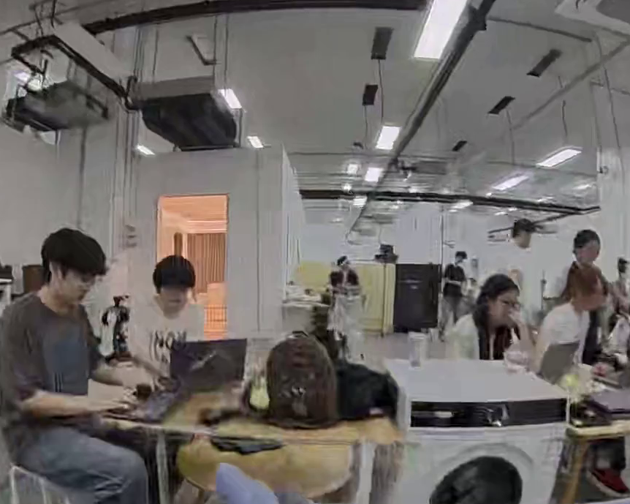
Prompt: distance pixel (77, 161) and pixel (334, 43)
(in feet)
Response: 14.8 feet

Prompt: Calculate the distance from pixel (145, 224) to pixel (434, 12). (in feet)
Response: 15.8 feet

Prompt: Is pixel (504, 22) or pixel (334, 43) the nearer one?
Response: pixel (504, 22)

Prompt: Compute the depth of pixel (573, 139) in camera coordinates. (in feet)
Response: 21.3 feet

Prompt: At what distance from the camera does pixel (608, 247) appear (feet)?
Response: 18.6 feet

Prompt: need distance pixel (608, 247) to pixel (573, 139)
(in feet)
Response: 6.7 feet

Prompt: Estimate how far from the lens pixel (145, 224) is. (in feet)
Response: 19.5 feet

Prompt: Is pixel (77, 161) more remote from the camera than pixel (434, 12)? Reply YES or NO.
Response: YES

